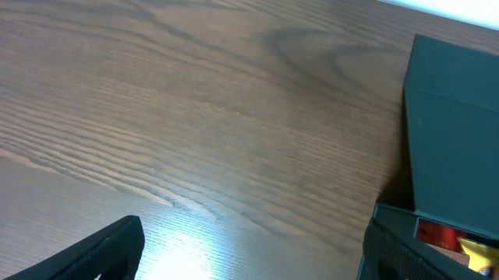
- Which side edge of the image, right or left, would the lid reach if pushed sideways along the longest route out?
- left
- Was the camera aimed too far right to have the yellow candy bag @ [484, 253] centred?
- no
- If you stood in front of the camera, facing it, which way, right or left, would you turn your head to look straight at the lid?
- left
